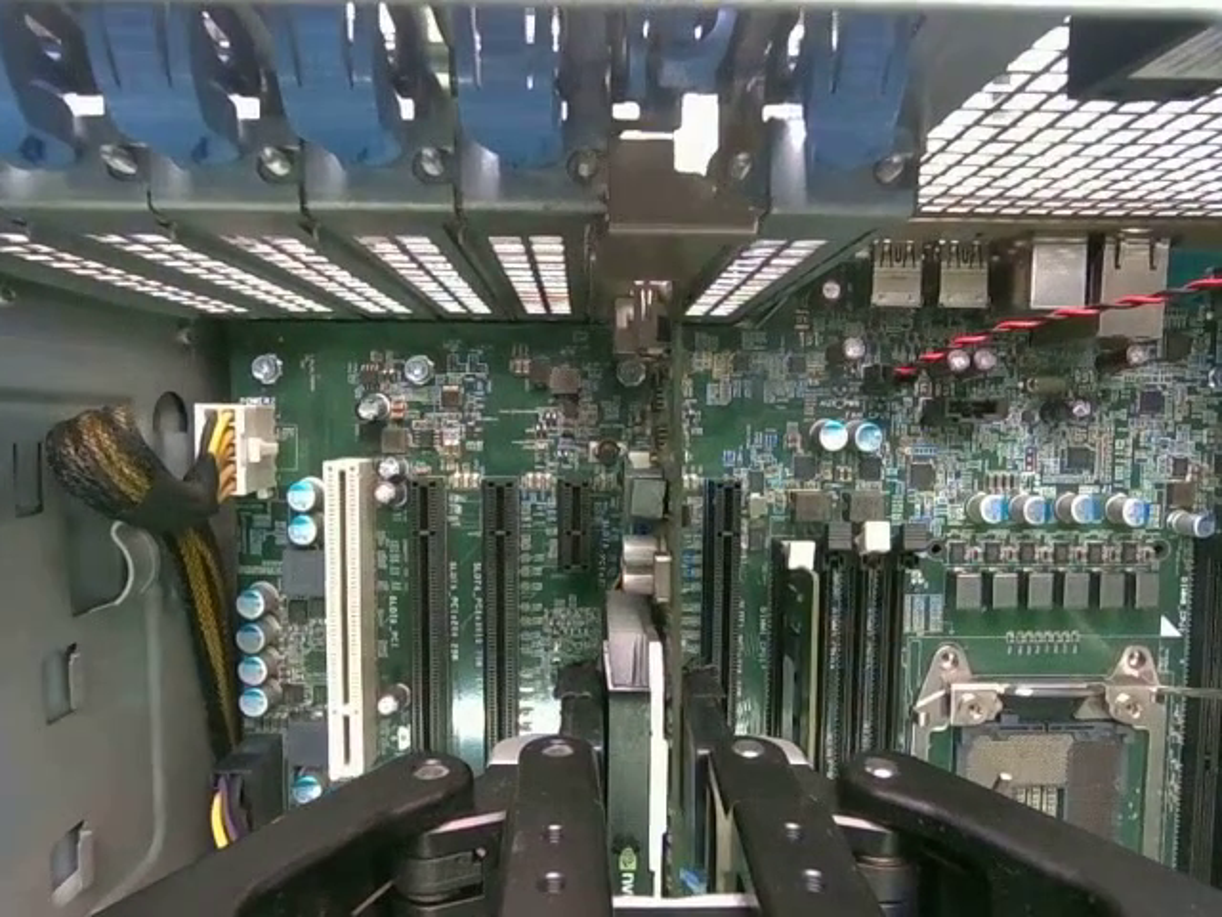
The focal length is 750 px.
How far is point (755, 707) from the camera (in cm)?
21.4
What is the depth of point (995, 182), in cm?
14.2
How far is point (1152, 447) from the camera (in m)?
0.214
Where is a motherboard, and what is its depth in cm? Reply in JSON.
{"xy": [936, 554], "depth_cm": 21.4}
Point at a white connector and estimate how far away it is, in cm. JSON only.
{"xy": [350, 478], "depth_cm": 19.6}
